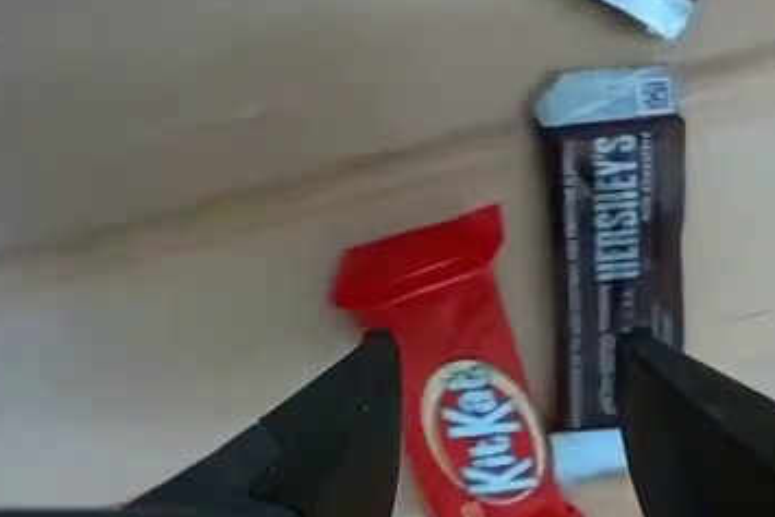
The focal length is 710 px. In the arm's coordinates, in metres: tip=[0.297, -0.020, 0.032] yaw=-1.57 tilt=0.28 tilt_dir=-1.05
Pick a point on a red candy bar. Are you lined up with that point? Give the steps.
Red candy bar: pixel (413, 286)
Where the gripper would land: (456, 298)
Error right in the image ≈ -0.009 m
Error up in the image ≈ 0.003 m
Image right, in the arm's axes = (cos(yaw), sin(yaw)) = (cos(-1.57), sin(-1.57)) = (0.001, -1.000)
Image up, in the arm's axes = (-sin(yaw), cos(yaw)) = (1.000, 0.001)
Move = error right * image right + error up * image up = -0.009 * (0.001, -1.000) + 0.003 * (1.000, 0.001) = (0.003, 0.009) m
Goal = tip + move = (0.297, -0.020) + (0.003, 0.009) = (0.300, -0.011) m
Distance to move = sqrt(0.003^2 + 0.009^2) = 0.009 m
Lined up (within 0.02 m)? 0.009 < 0.02, so yes
